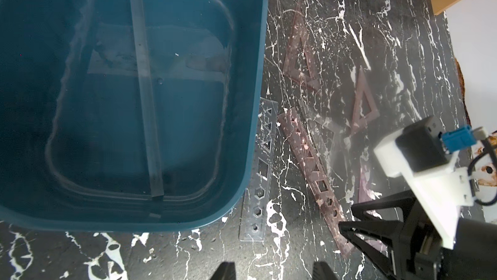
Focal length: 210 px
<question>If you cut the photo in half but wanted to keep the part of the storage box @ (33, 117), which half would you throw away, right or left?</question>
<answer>right</answer>
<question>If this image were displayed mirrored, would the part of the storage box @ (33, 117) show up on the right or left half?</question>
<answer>right</answer>
